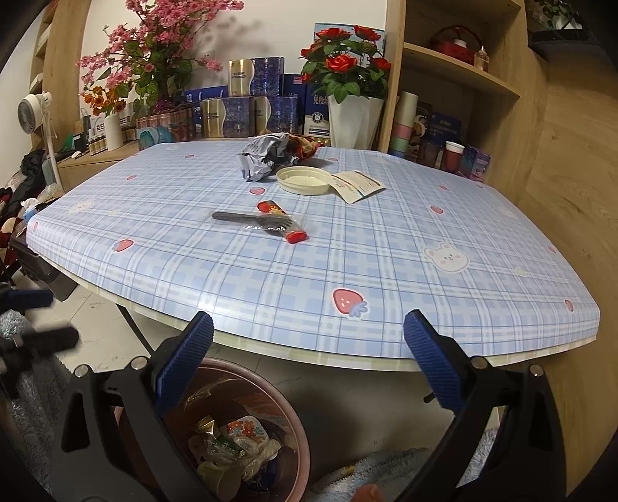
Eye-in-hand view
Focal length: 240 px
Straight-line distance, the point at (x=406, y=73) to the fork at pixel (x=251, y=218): 36in.
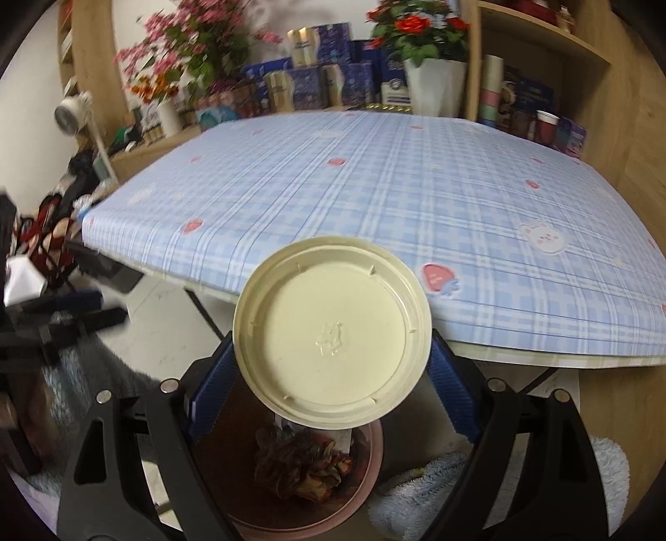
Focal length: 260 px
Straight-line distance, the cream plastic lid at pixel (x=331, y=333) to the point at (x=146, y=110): 74in.
